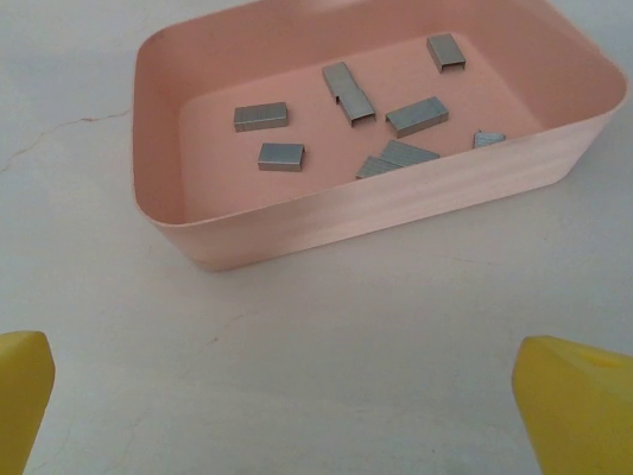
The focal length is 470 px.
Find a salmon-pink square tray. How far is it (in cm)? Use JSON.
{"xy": [535, 83], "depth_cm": 20.4}
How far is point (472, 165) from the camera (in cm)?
16.0
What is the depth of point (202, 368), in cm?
16.8
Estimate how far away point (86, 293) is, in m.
0.197
